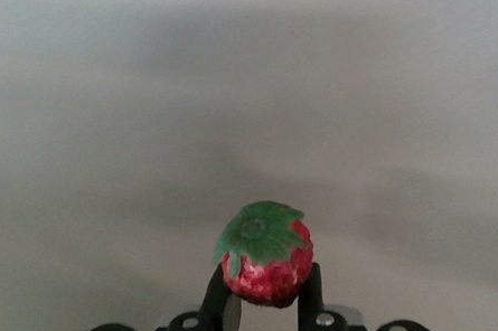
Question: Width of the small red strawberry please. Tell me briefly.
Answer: Maybe 31 millimeters.

